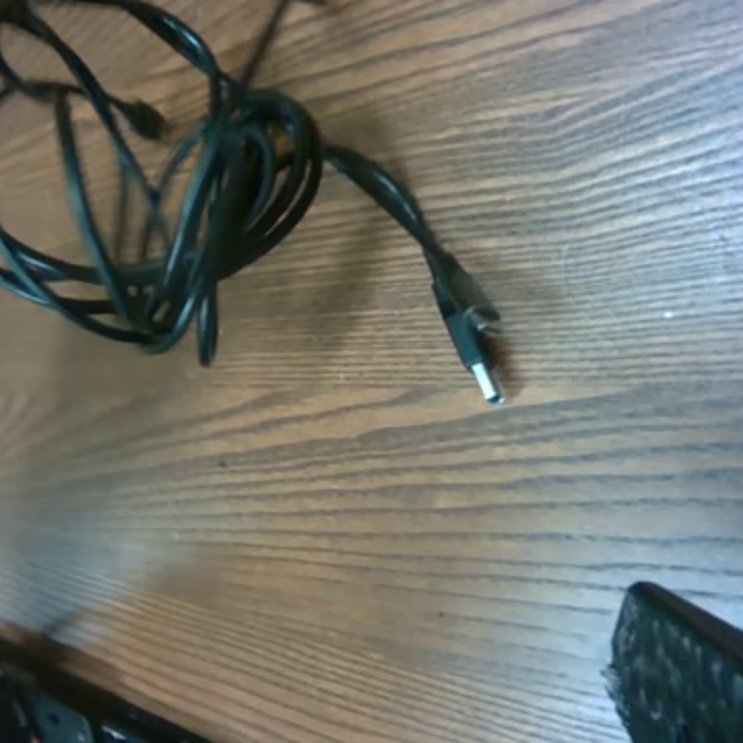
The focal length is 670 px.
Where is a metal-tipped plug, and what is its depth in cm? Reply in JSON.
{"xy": [469, 316], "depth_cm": 23.6}
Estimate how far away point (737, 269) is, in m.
0.189
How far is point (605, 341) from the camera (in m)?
0.214
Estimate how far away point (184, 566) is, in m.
0.374
